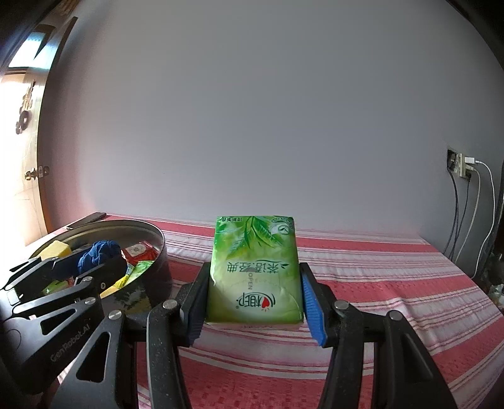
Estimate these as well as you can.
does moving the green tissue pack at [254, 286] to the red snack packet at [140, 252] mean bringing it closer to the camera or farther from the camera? farther
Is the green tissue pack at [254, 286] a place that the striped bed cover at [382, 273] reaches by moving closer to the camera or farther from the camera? closer
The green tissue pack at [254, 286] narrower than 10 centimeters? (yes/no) yes
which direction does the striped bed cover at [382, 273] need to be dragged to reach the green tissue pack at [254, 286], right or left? left
